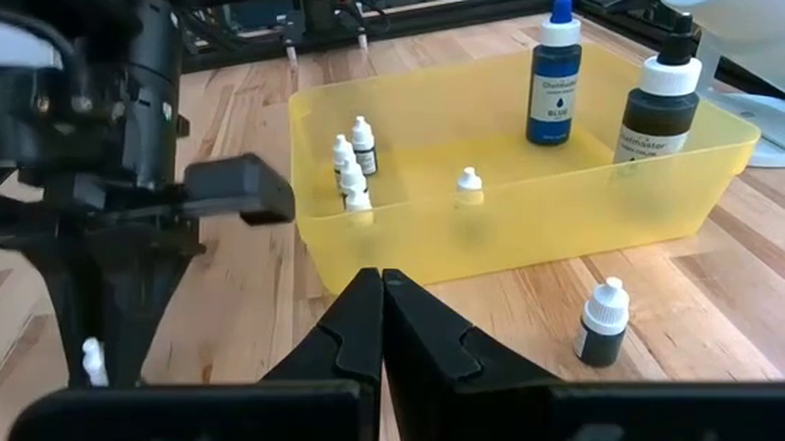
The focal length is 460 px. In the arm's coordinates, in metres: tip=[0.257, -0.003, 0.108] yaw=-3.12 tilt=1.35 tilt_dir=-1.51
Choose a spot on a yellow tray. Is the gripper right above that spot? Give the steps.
Yellow tray: at (672, 184)
Where the gripper would land: below the picture
Gap right in the picture ≈ 0.158 m
Gap up in the picture ≈ 0.130 m
Picture right, in the arm's axes = (cos(yaw), sin(yaw)) = (cos(-3.12), sin(-3.12)) = (-1.000, -0.022)
Picture up, in the arm's axes = (-sin(yaw), cos(yaw)) = (0.022, -1.000)
Move = gap right · picture right + gap up · picture up = 0.158 · (-1.000, -0.022) + 0.130 · (0.022, -1.000) = (-0.155, -0.133) m
Target = tip + move = (0.257, -0.003) + (-0.155, -0.133) = (0.102, -0.136) m
Length of the move = √((-0.155)² + (-0.133)²) = 0.204 m
Lined up (within 0.02 m)? 0.204 ≥ 0.02, so no
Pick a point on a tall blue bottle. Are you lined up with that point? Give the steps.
Tall blue bottle: at (558, 77)
Where the gripper would land: below the picture
Gap right in the picture ≈ 0.150 m
Gap up in the picture ≈ 0.264 m
Picture right, in the arm's axes = (cos(yaw), sin(yaw)) = (cos(-3.12), sin(-3.12)) = (-1.000, -0.022)
Picture up, in the arm's axes = (-sin(yaw), cos(yaw)) = (0.022, -1.000)
Move = gap right · picture right + gap up · picture up = 0.150 · (-1.000, -0.022) + 0.264 · (0.022, -1.000) = (-0.144, -0.267) m
Target = tip + move = (0.257, -0.003) + (-0.144, -0.267) = (0.113, -0.270) m
Length of the move = √((-0.144)² + (-0.267)²) = 0.303 m
Lined up (within 0.02 m)? 0.303 ≥ 0.02, so no
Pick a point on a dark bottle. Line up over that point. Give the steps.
Dark bottle: at (660, 108)
Where the gripper would land: below the picture
Gap right in the picture ≈ 0.163 m
Gap up in the picture ≈ 0.161 m
Picture right, in the arm's axes = (cos(yaw), sin(yaw)) = (cos(-3.12), sin(-3.12)) = (-1.000, -0.022)
Picture up, in the arm's axes = (-sin(yaw), cos(yaw)) = (0.022, -1.000)
Move = gap right · picture right + gap up · picture up = 0.163 · (-1.000, -0.022) + 0.161 · (0.022, -1.000) = (-0.159, -0.165) m
Target = tip + move = (0.257, -0.003) + (-0.159, -0.165) = (0.098, -0.168) m
Length of the move = √((-0.159)² + (-0.165)²) = 0.229 m
Lined up to begin with (within 0.02 m)? 0.229 ≥ 0.02, so no
